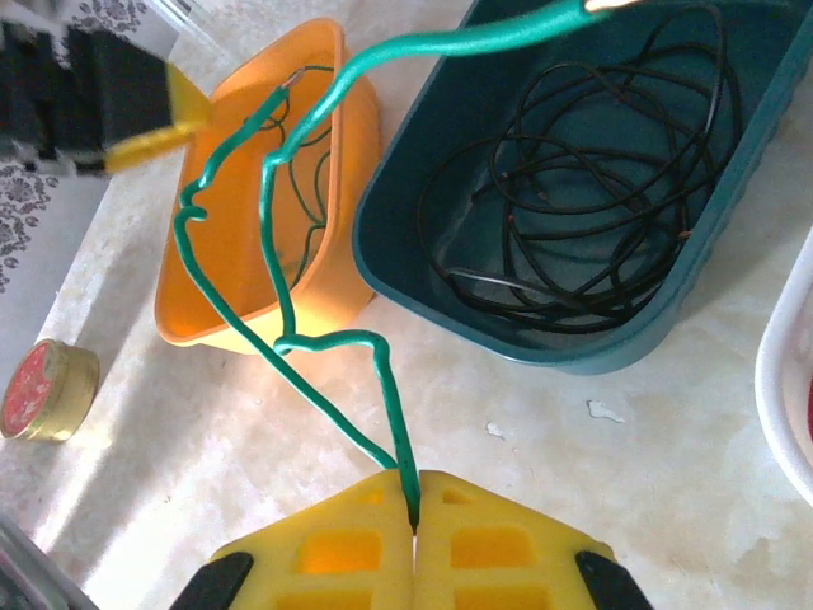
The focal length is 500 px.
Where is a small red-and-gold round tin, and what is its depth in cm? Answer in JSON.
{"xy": [45, 388], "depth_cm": 45.6}
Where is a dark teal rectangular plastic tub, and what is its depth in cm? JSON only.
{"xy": [419, 273], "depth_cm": 28.8}
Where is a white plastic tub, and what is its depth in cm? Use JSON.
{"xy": [781, 369], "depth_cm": 14.3}
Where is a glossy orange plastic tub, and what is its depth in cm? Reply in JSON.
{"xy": [241, 292], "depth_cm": 39.7}
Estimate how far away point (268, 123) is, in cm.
44.3
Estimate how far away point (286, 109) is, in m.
0.43
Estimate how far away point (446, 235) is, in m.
0.30
